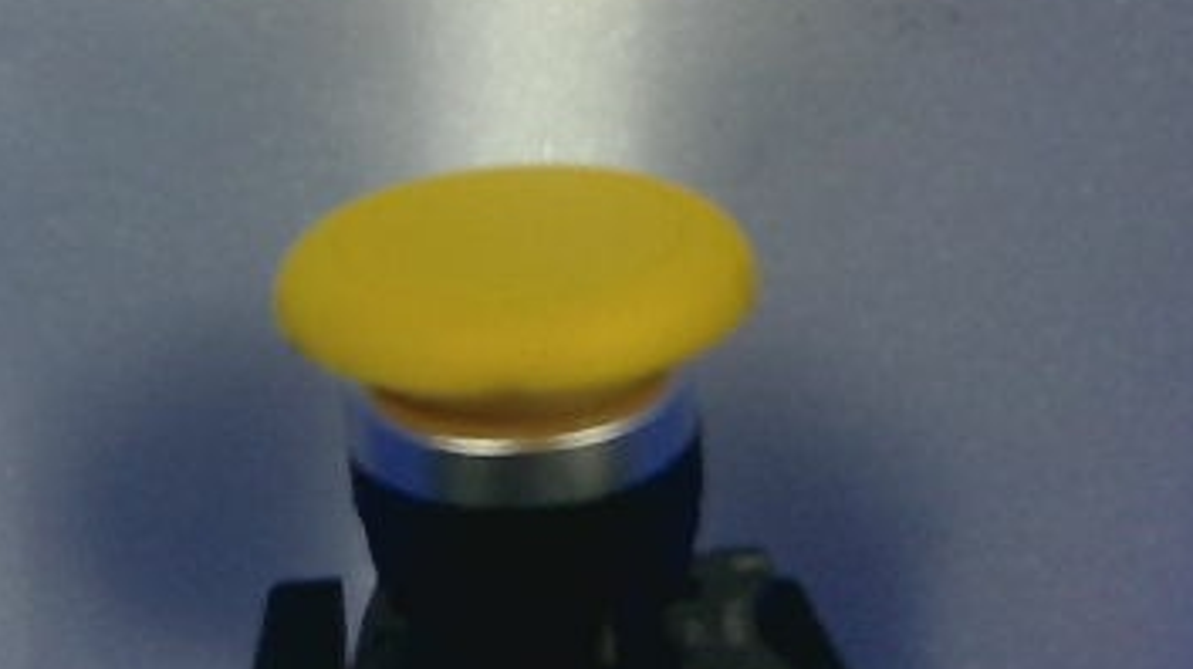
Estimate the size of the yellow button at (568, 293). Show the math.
Actual size: about 4.3 cm
Edges: (278, 293), (751, 293)
Apparent size = 751 - 278 = 473 px
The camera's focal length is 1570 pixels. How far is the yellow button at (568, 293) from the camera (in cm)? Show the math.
Distance from the camera = focal length * actual size / apparent size = 1570 * 4.3 / 473 = 14.3 cm
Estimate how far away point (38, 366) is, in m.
0.177
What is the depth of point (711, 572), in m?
0.148
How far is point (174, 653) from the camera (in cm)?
18.6
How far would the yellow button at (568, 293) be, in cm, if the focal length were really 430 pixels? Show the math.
Distance from the camera = focal length * actual size / apparent size = 430 * 4.3 / 473 = 3.9 cm
